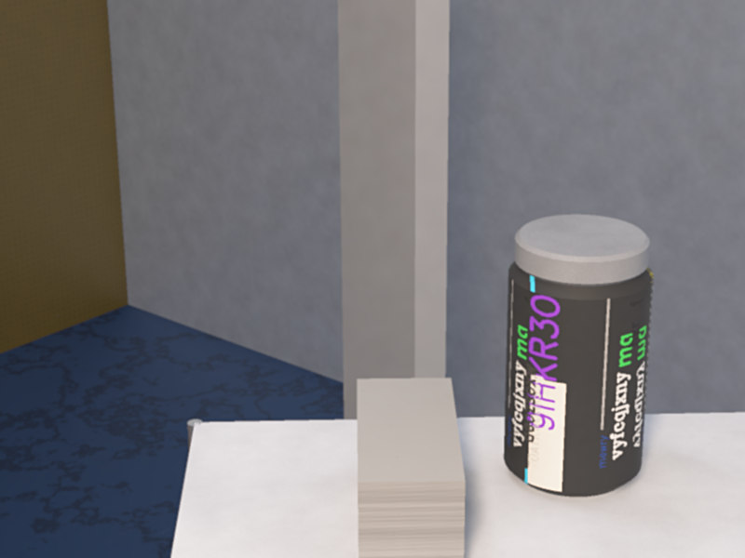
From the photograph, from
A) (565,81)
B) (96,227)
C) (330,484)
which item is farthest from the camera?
(96,227)

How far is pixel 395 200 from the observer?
206.2 centimetres

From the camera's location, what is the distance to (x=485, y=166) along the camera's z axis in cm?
368.7

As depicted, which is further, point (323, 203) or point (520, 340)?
point (323, 203)

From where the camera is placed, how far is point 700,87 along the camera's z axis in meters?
3.251

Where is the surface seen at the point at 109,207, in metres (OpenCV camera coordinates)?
(-0.775, -0.210, 4.606)

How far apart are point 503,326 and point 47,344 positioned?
4.677ft

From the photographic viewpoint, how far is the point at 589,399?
75.8 cm

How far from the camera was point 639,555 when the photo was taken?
0.733 meters

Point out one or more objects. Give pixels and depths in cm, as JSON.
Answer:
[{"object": "jar", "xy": [577, 354], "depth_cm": 75.0}]

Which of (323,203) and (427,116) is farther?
(323,203)

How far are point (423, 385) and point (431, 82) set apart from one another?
1.219m

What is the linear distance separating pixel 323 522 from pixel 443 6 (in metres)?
1.271

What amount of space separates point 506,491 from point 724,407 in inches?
108.13

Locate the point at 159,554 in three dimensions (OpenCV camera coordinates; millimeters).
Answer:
(-464, 602, 3409)

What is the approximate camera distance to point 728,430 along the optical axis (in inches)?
33.56

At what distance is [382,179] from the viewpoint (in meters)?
2.084

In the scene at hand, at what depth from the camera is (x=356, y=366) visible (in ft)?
7.410
